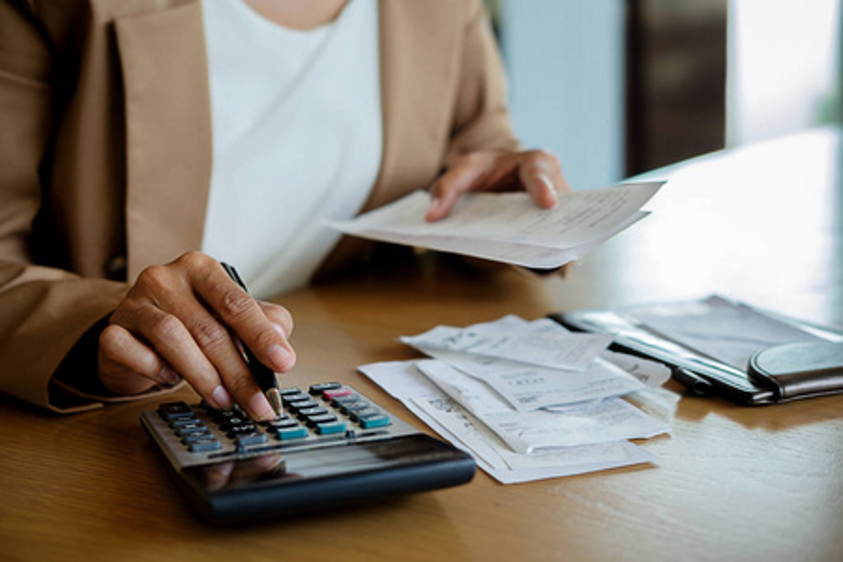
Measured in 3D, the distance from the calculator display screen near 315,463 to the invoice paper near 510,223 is 41.4 centimetres.
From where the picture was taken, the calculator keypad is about 74.3 centimetres away.
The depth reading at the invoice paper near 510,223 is 107.4 centimetres.
